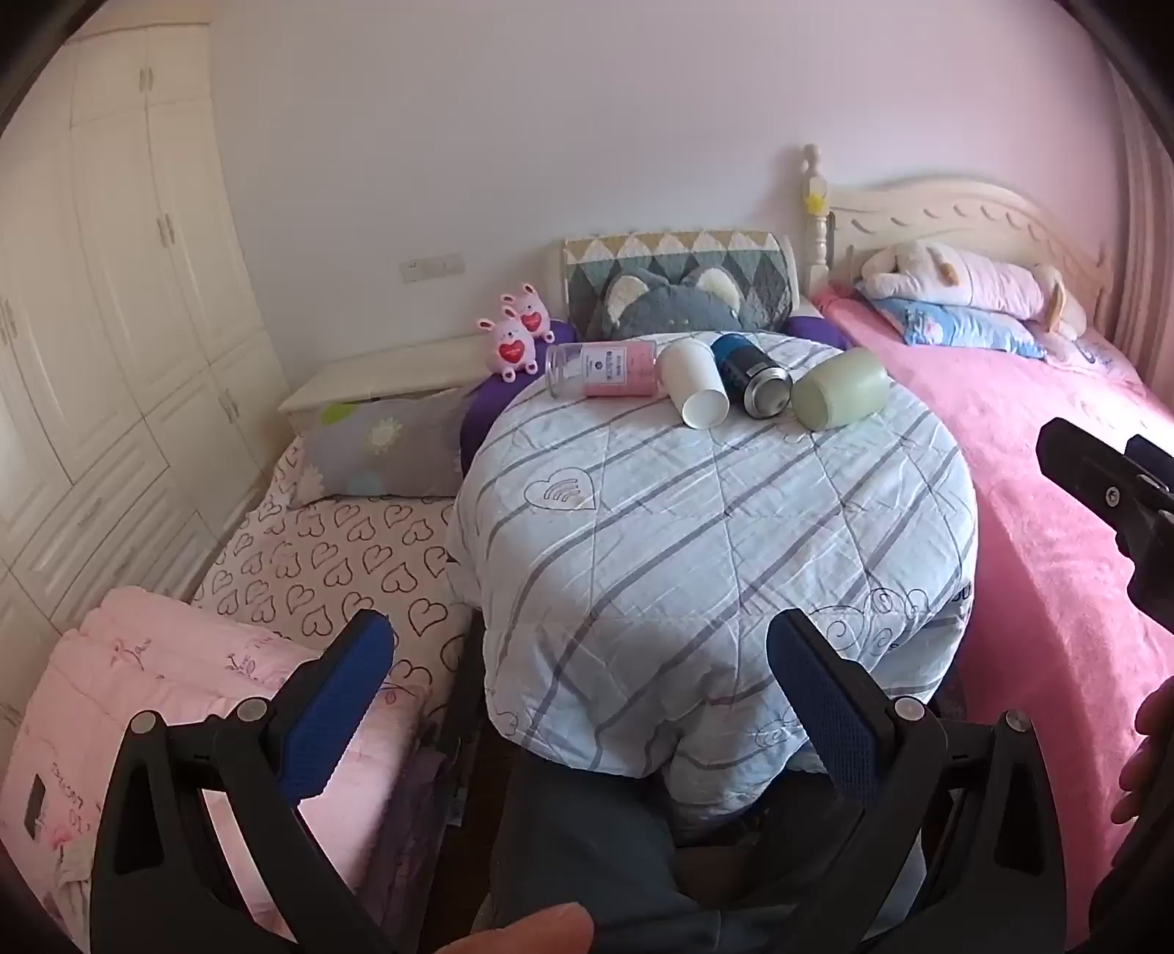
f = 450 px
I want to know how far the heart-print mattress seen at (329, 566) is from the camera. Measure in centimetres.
101
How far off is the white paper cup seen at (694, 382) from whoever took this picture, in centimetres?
46
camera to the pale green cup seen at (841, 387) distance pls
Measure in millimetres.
409
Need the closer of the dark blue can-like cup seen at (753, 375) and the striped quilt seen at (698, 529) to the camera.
striped quilt
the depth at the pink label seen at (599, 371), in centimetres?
52
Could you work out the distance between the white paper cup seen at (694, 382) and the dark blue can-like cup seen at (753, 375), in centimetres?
7
